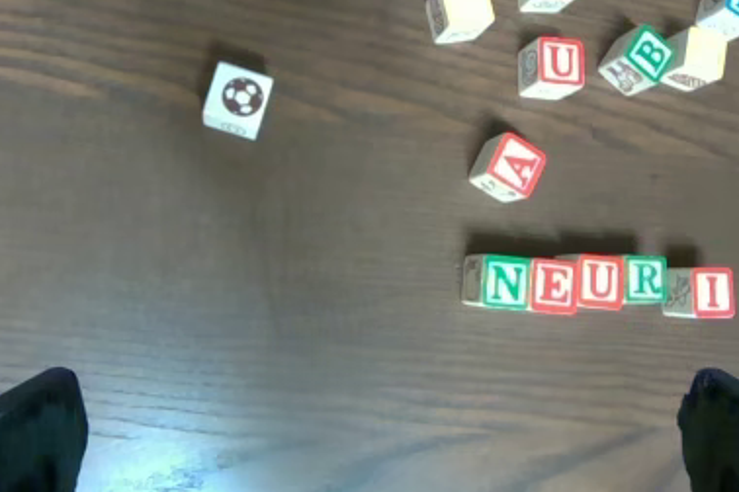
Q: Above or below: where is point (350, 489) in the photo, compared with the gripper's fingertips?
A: Point (350, 489) appears below the gripper's fingertips in the photo.
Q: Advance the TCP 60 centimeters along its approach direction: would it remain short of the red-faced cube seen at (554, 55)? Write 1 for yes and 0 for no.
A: 0
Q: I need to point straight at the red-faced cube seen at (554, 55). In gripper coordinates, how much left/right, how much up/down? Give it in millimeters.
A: The alignment correction needed for the red-faced cube seen at (554, 55) in the gripper's own frame is 107 millimeters to the right and 28 millimeters down.
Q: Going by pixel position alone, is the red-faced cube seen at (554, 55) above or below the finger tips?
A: In the photo, the red-faced cube seen at (554, 55) is above the finger tips.
